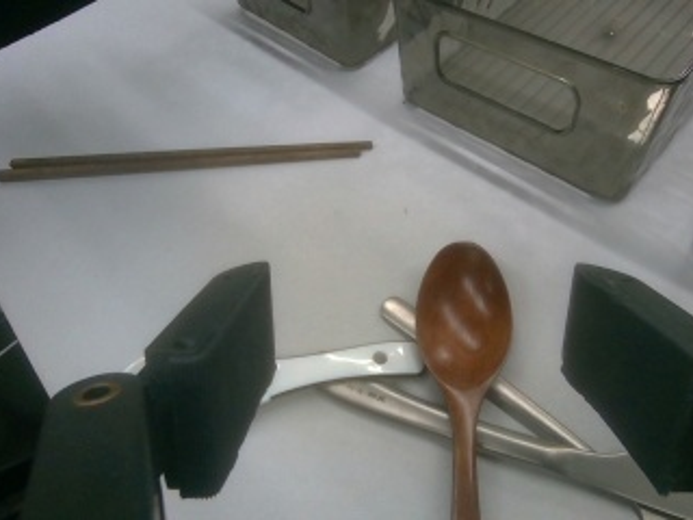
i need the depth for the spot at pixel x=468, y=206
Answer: 10.0 in, roughly.
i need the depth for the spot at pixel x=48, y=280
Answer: 11.1 in, roughly.
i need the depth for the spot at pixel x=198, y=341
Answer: 2.8 in, roughly.
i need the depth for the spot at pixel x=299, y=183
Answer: 11.2 in, roughly.
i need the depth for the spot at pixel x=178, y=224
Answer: 11.2 in, roughly.
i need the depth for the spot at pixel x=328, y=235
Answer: 10.3 in, roughly.
